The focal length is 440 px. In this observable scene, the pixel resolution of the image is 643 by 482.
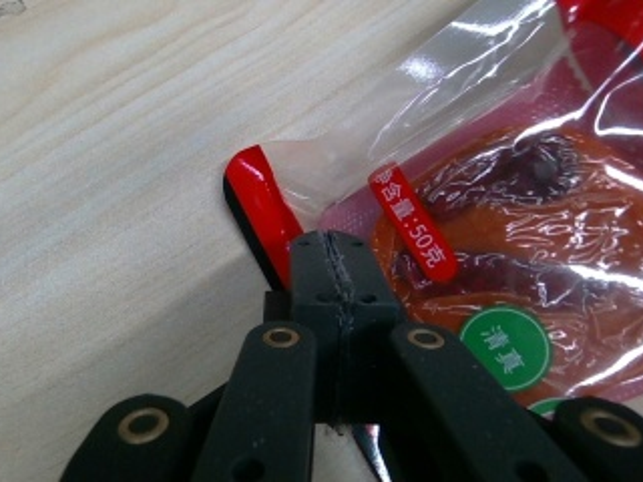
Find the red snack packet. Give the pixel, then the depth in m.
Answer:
(547, 229), 0.112 m

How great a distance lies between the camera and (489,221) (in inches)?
4.32

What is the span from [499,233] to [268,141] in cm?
6.6

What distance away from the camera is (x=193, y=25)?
0.13 metres

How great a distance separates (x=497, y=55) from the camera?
0.13m

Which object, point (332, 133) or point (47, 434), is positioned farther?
point (332, 133)

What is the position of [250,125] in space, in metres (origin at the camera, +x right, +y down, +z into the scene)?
(-0.021, -0.034, 0.125)

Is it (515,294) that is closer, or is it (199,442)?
(199,442)

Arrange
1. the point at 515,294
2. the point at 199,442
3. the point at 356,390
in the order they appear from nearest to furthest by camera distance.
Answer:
1. the point at 199,442
2. the point at 356,390
3. the point at 515,294

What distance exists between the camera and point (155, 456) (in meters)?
0.05

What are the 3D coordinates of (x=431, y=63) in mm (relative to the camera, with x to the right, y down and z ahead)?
(31, -51, 128)

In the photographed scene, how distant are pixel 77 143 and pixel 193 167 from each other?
32 mm

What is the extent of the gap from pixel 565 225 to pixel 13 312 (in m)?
0.14

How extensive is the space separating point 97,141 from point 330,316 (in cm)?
8.4

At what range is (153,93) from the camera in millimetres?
122

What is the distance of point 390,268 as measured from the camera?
0.337 feet

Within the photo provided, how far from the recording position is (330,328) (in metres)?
0.08

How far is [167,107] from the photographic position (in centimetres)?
12.1
